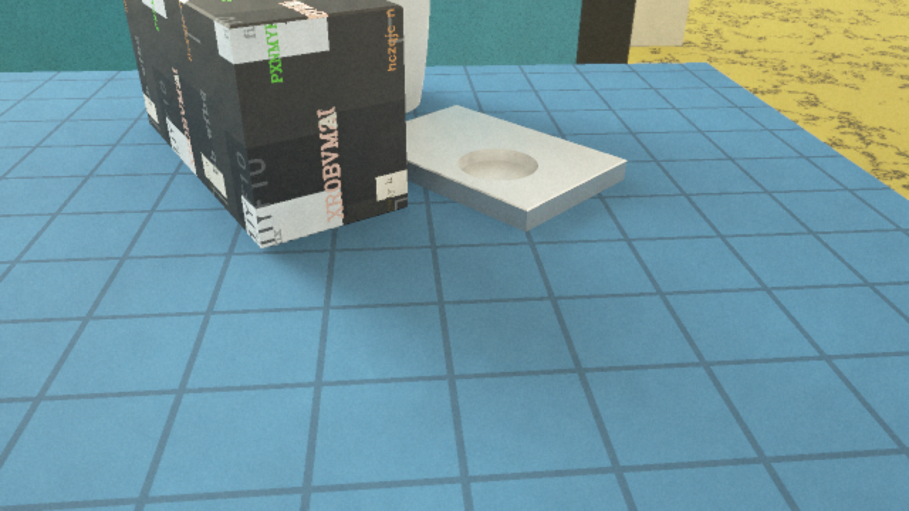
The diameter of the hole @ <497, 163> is 3.2 cm.
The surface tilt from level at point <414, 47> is 85°.
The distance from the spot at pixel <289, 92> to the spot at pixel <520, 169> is 10.7 cm.
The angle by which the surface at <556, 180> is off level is 0°.
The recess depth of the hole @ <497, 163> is 0.6 cm.
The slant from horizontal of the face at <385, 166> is 90°.
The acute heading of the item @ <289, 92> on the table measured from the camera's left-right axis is 56°.
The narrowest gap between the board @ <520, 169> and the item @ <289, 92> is 0.6 cm.
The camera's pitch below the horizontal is 31°.
